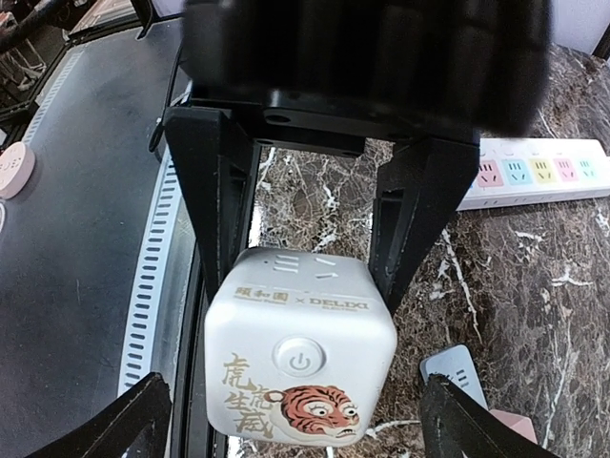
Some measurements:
the white power strip at (535, 171) above/below tool axis (wrist cam) ... 0.6 inches up.
hand lateral shift for the white power strip at (535, 171) ... 10.9 inches right.
remaining stroke from the gripper tips to the white power strip at (535, 171) ... 9.7 inches.
